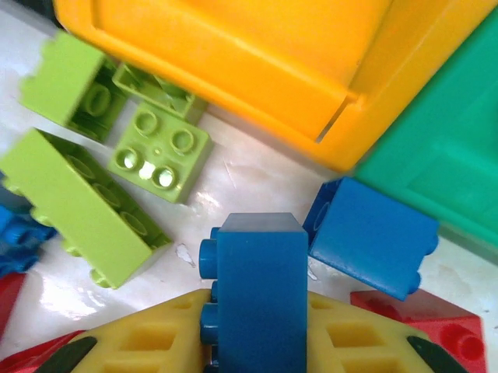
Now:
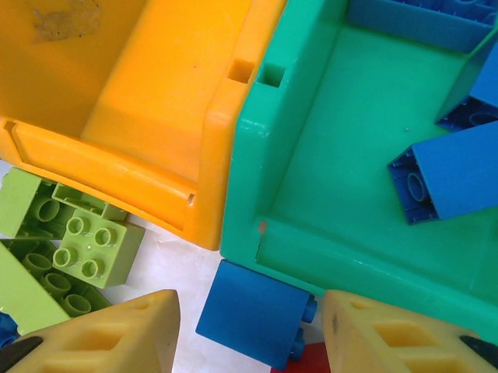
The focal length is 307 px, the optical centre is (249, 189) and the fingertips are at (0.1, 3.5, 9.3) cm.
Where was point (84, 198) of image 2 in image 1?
[152, 91]
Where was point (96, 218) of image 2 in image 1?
[170, 117]
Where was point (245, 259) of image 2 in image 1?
[392, 182]
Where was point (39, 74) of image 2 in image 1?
out of view
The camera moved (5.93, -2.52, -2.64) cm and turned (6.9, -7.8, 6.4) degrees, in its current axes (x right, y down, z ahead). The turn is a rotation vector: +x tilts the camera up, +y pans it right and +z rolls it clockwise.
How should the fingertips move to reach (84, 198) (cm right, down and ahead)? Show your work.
Match in image 1: (152, 91)
Lens distortion: small
With the camera's turn undone = (152, 91) rotated by (-6.9, 7.8, -6.4) degrees = (191, 141)
Parallax in x = 191 − 84 = 107 px
Pixels from centre = 191 − 249 = -58 px
Depth = (focal length × move right − pixels from centre × move ahead) ÷ parallax = (307 × 5.93 − (-58) × (-2.64)) ÷ 107 = (1820.51 − 153.12) ÷ 107 = 1667.39 ÷ 107 = 15.6 cm
Right of the camera = (x − centre x) × depth ÷ focal length = (84 − 249) × 15.6 ÷ 307 = -8.4 cm
Down from the camera = (y − centre y) × depth ÷ focal length = (198 − 189) × 15.6 ÷ 307 = 0.5 cm
From the fingertips = (right, down, depth) − fingertips = (-8.4, 0.5, 15.6) − (0.1, 3.5, 9.3) = (-8.5, -3.0, 6.3) cm
Would closing now pinch that exact spot? no
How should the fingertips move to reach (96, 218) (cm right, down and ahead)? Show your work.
Match in image 1: (170, 117)
Lens distortion: small
With the camera's turn undone = (170, 117) rotated by (-6.9, 7.8, -6.4) degrees = (209, 163)
Parallax in x = 209 − 96 = 113 px
Pixels from centre = 209 − 249 = -40 px
Depth = (focal length × move right − pixels from centre × move ahead) ÷ parallax = (307 × 5.93 − (-40) × (-2.64)) ÷ 113 = (1820.51 − 105.6) ÷ 113 = 1714.91 ÷ 113 = 15.2 cm
Right of the camera = (x − centre x) × depth ÷ focal length = (96 − 249) × 15.2 ÷ 307 = -7.6 cm
Down from the camera = (y − centre y) × depth ÷ focal length = (218 − 189) × 15.2 ÷ 307 = 1.4 cm
From the fingertips = (right, down, depth) − fingertips = (-7.6, 1.4, 15.2) − (0.1, 3.5, 9.3) = (-7.7, -2.1, 5.9) cm
Would closing now pinch that exact spot? no
